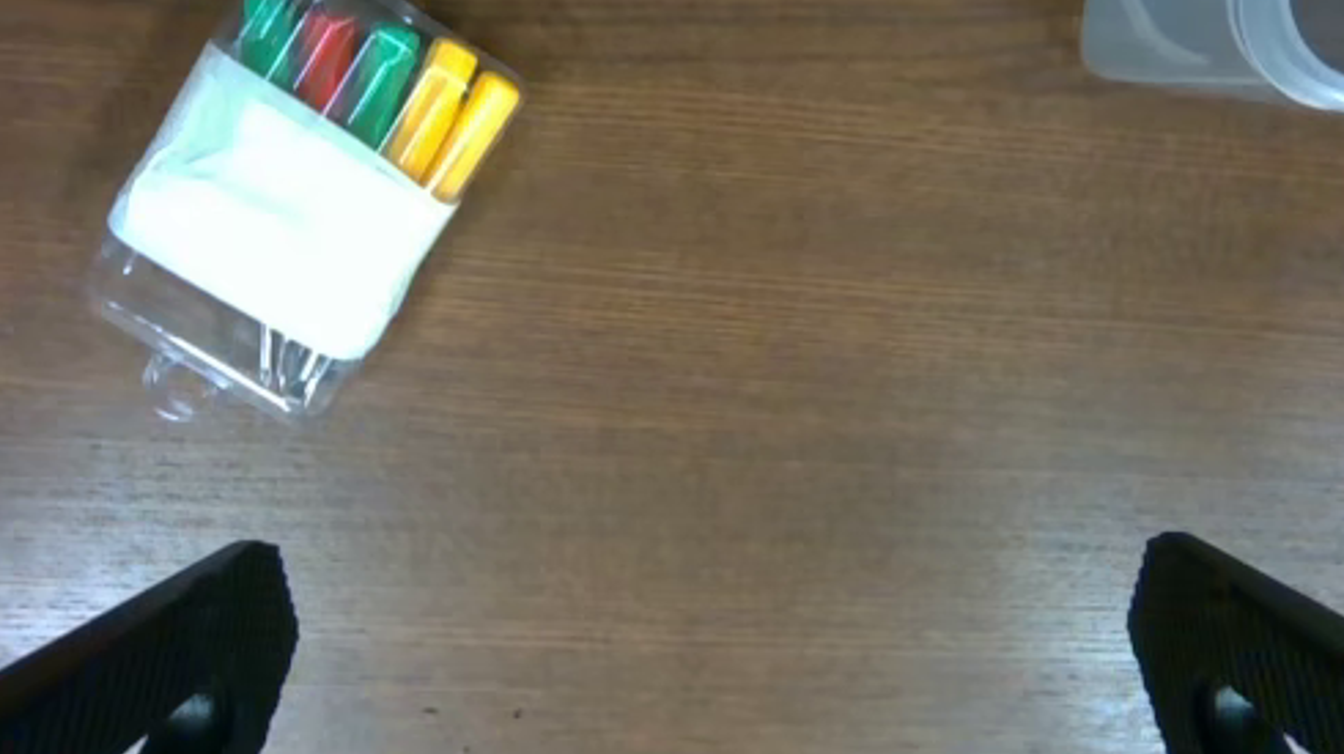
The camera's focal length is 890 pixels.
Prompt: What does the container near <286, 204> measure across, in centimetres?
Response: 6.8

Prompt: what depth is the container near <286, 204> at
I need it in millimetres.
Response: 216

